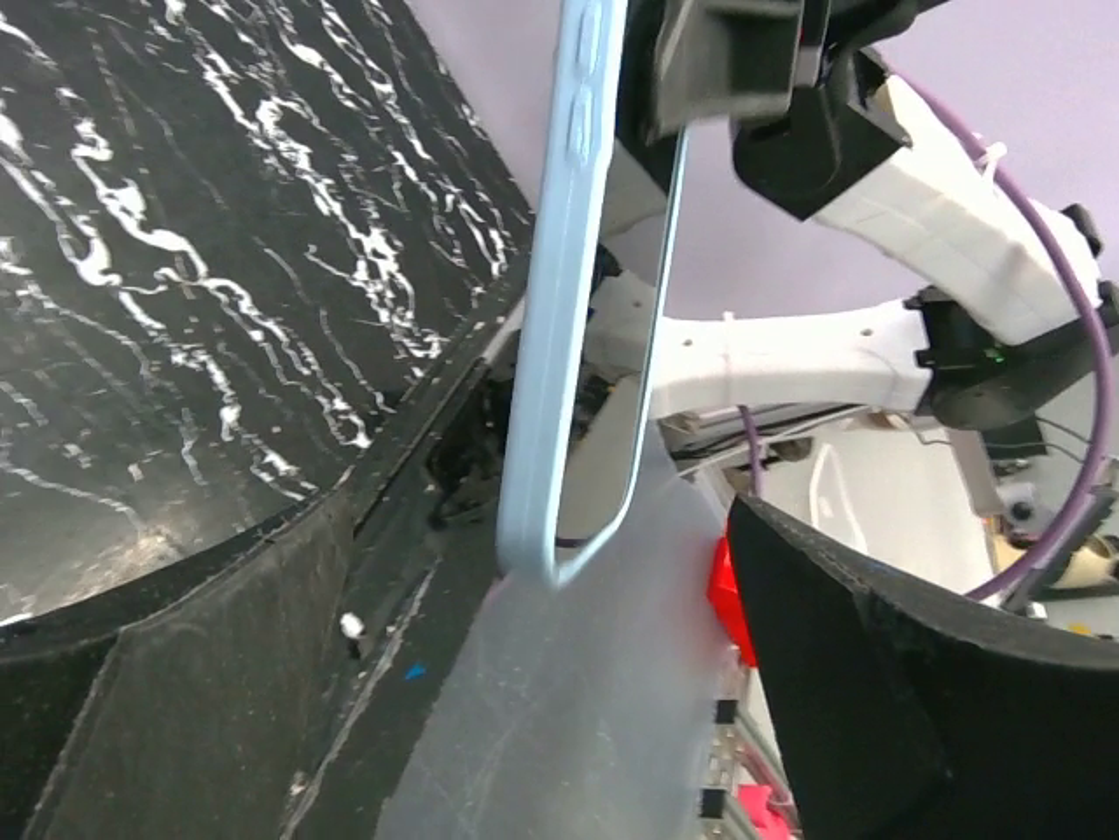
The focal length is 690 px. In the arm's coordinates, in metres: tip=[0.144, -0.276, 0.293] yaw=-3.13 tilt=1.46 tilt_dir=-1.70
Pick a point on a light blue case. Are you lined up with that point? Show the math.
Light blue case: pixel (588, 56)
Going straight down, the gripper lands at: (38, 650)
Offset right in the picture ≈ -0.049 m, after correcting for the viewing angle (in raw pixels, the point is right of the landing spot)
Offset up in the picture ≈ 0.055 m
Picture right, in the arm's axes = (cos(yaw), sin(yaw)) = (cos(-3.13), sin(-3.13)) = (-1.000, -0.012)
Picture up, in the arm's axes = (-sin(yaw), cos(yaw)) = (0.012, -1.000)
Move = offset right × picture right + offset up × picture up = -0.049 × (-1.000, -0.012) + 0.055 × (0.012, -1.000) = (0.050, -0.054) m
Target = tip + move = (0.144, -0.276) + (0.050, -0.054) = (0.194, -0.330) m
Length of the move = √(0.050² + (-0.054)²) = 0.074 m
Lined up (within 0.02 m)? 0.074 ≥ 0.02, so no
